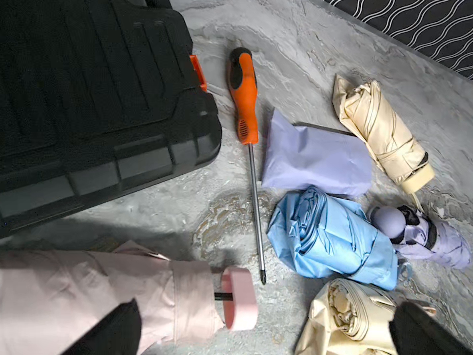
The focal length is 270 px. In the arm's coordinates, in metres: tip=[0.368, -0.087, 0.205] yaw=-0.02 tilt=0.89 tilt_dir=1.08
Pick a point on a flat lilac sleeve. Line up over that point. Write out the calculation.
Flat lilac sleeve: pixel (314, 161)
Going straight down, the gripper lands at: (184, 286)
Error right in the picture: about 0.155 m
Error up in the picture: about 0.128 m
Picture right, in the arm's axes = (cos(yaw), sin(yaw)) = (cos(-0.02), sin(-0.02)) = (1.000, -0.020)
Picture up, in the arm's axes = (-sin(yaw), cos(yaw)) = (0.020, 1.000)
Move = error right * picture right + error up * picture up = 0.155 * (1.000, -0.020) + 0.128 * (0.020, 1.000) = (0.158, 0.125) m
Goal = tip + move = (0.368, -0.087) + (0.158, 0.125) = (0.526, 0.038) m
Length of the move = sqrt(0.158^2 + 0.125^2) = 0.201 m
Lined up already (within 0.02 m)? 0.201 >= 0.02, so no
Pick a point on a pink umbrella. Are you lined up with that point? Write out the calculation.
Pink umbrella: pixel (89, 302)
Going straight down, the gripper lands at: (184, 286)
Error right in the picture: about -0.061 m
Error up in the picture: about -0.006 m
Picture right, in the arm's axes = (cos(yaw), sin(yaw)) = (cos(-0.02), sin(-0.02)) = (1.000, -0.020)
Picture up, in the arm's axes = (-sin(yaw), cos(yaw)) = (0.020, 1.000)
Move = error right * picture right + error up * picture up = -0.061 * (1.000, -0.020) + (-0.006) * (0.020, 1.000) = (-0.061, -0.005) m
Goal = tip + move = (0.368, -0.087) + (-0.061, -0.005) = (0.307, -0.092) m
Length of the move = sqrt((-0.061)^2 + (-0.005)^2) = 0.061 m
Lined up (within 0.02 m)? 0.061 >= 0.02, so no
